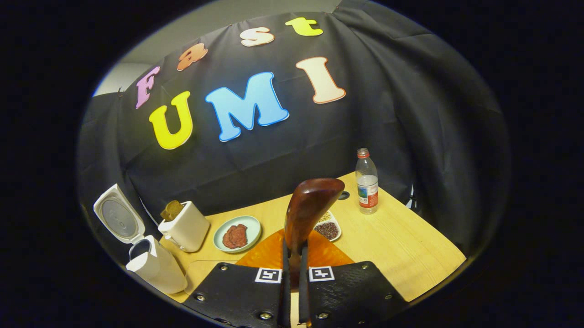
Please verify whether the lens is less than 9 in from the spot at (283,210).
no
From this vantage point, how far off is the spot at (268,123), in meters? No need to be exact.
0.62 m
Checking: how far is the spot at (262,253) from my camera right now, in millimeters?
89 mm
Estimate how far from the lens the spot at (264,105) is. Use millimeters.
596 mm
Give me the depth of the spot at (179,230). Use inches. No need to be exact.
14 in
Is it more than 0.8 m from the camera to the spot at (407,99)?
no
